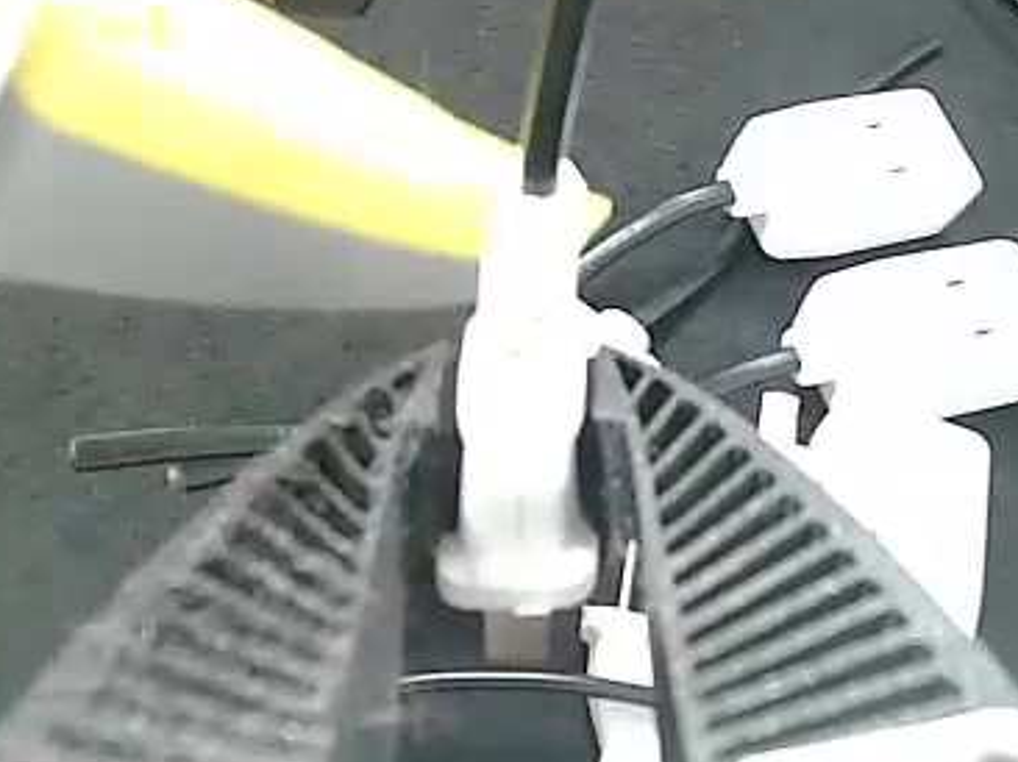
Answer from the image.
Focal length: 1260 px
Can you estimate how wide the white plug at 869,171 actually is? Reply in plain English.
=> Side to side, the width of the white plug at 869,171 is about 3.3 cm.
